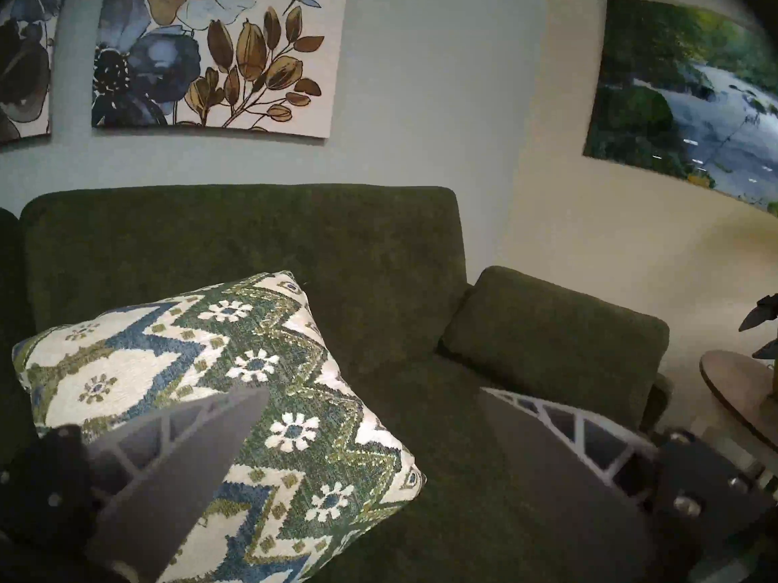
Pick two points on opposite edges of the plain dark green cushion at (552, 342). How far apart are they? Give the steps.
Physical span ≈ 46.4 cm
Opposite edges: (458, 311), (654, 377)
Span in the image = √((654 - 458)² + (377 - 311)²) = 207 px
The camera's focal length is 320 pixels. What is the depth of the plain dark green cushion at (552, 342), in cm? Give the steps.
Depth = focal length · physical span / span in the image = 320 · 46.4 / 207 = 71.7 cm
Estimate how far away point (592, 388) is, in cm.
61.9
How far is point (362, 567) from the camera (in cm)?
37.9
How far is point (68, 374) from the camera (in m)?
0.28
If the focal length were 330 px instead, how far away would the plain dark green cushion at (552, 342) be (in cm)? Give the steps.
Depth = focal length · physical span / span in the image = 330 · 46.4 / 207 = 74.0 cm
